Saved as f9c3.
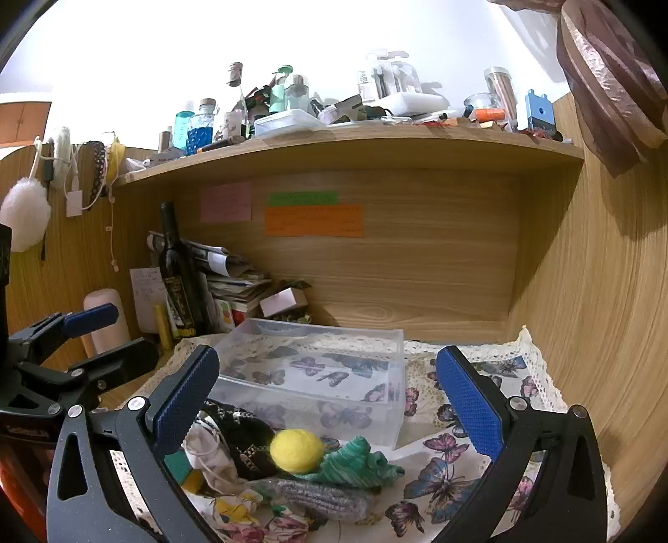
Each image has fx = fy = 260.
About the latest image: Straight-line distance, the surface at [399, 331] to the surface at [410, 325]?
approximately 15.7cm
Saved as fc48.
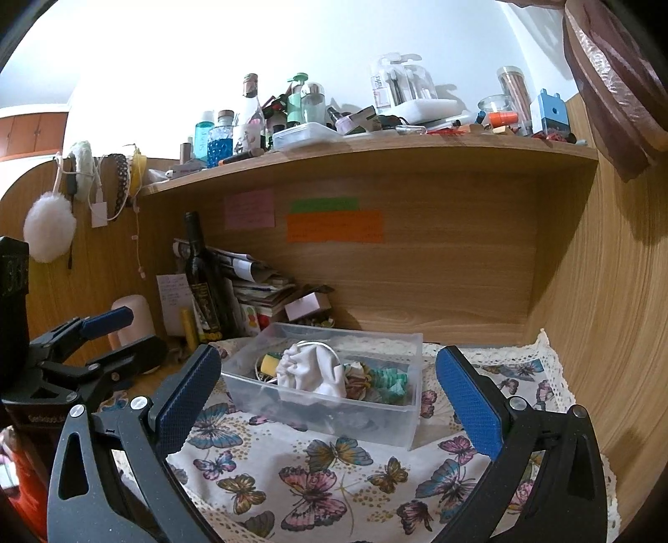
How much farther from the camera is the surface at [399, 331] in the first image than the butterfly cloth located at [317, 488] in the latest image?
16.1cm
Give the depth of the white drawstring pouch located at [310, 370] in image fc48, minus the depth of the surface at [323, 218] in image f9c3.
-21.3cm
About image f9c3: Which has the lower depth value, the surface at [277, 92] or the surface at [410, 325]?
the surface at [277, 92]
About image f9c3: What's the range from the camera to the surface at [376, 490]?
approximately 18.7cm
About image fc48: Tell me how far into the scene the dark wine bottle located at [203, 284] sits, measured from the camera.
approximately 42.7cm
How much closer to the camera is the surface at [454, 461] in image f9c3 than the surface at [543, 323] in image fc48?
13.6cm
